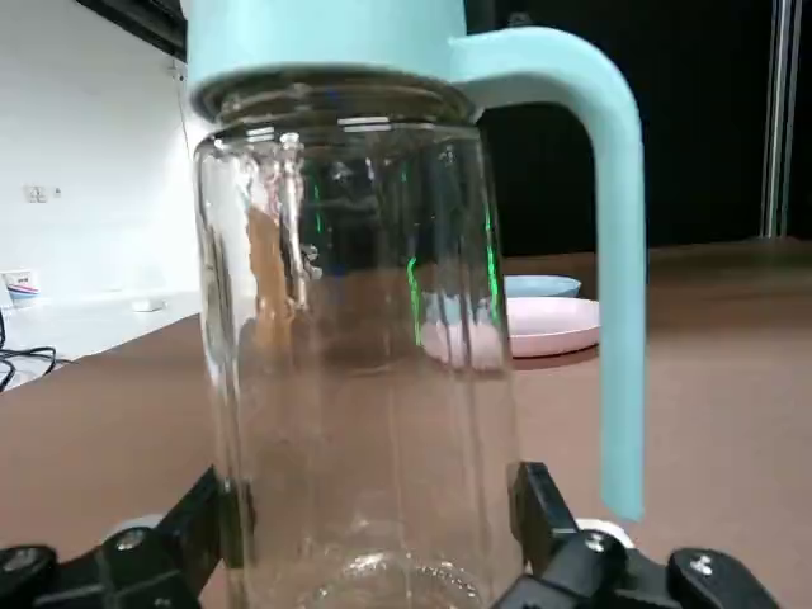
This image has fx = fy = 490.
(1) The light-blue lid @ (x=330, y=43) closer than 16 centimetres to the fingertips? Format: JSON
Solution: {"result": true}
